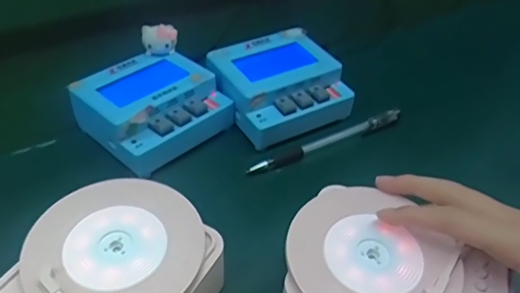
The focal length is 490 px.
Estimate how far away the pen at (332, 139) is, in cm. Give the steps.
Opposite edges: (247, 173), (399, 113)
True size across the line of sight ≈ 14.2 cm
Size in the image = √((399 − 247)² + (173 − 113)²) = 163 px
Depth = focal length × true size / size in the image = 490 × 14.2 / 163 = 42.7 cm
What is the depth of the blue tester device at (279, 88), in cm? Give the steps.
Opposite edges: (234, 104), (341, 63)
True size across the line of sight ≈ 10.5 cm
Size in the image = √((341 − 234)² + (104 − 63)²) = 115 px
Depth = focal length × true size / size in the image = 490 × 10.5 / 115 = 44.7 cm
